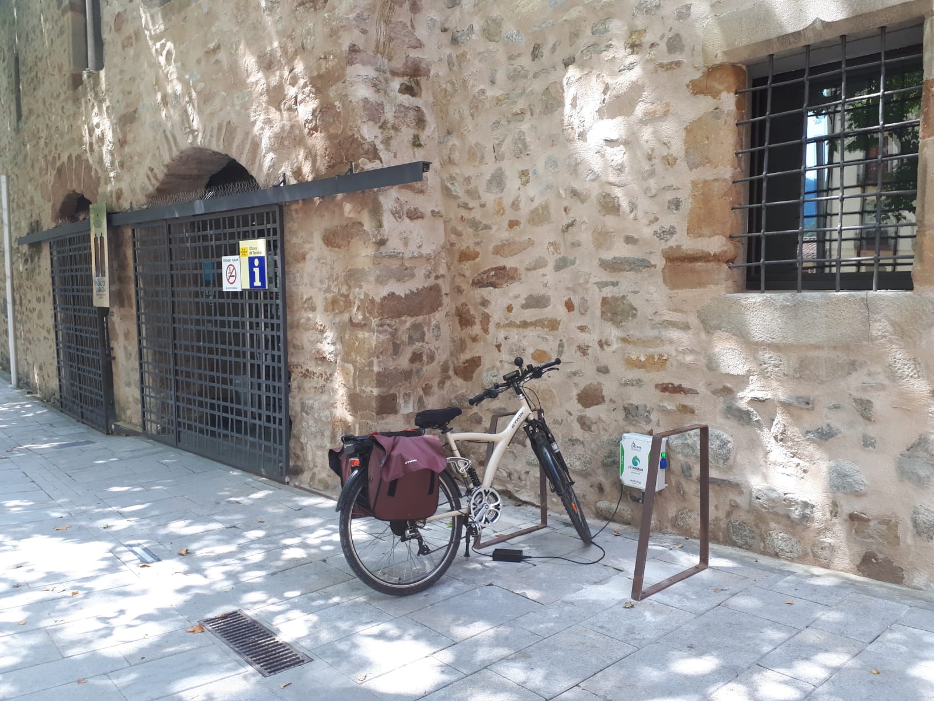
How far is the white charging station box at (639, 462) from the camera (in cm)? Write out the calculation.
Edges: (643, 434), (643, 490)
True span ≈ 30.9 cm
Span in pixels = 490 - 434 = 56 px
Focal length ≈ 740 px
Depth = focal length · true span / span in pixels = 740 · 30.9 / 56 = 408.3 cm
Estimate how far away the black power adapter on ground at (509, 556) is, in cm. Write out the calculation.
Edges: (491, 554), (524, 556)
True span ≈ 17.1 cm
Span in pixels = √((524 - 491)² + (556 - 554)²) = 33 px
Depth = focal length · true span / span in pixels = 740 · 17.1 / 33 = 383.5 cm
